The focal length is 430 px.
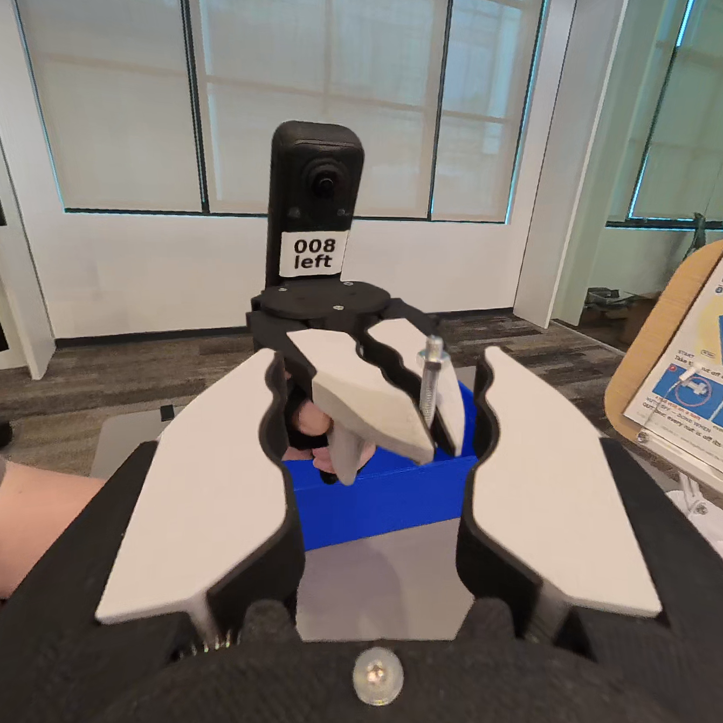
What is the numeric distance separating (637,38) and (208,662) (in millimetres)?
4003

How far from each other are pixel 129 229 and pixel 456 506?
2636 millimetres

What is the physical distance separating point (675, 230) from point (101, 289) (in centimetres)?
492.2

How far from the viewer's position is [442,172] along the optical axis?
313.9cm

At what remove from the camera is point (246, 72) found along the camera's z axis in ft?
8.234

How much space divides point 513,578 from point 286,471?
0.044 m

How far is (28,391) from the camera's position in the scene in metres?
2.177

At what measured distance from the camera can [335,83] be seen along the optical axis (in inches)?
105.55

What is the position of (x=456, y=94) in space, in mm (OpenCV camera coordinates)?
(659, -1805, 2952)

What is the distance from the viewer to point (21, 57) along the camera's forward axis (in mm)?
2129

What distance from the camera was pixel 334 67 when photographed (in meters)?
2.648

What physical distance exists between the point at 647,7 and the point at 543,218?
1374 millimetres

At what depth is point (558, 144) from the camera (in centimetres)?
314.9

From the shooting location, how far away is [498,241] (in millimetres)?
3451

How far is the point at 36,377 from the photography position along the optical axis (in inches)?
89.26

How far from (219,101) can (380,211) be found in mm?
1158

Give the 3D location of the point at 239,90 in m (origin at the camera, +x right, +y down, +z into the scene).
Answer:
(-0.668, -1.520, 2.530)

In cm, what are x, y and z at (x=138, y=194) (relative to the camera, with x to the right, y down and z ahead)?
(-123.7, -93.6, 255.1)
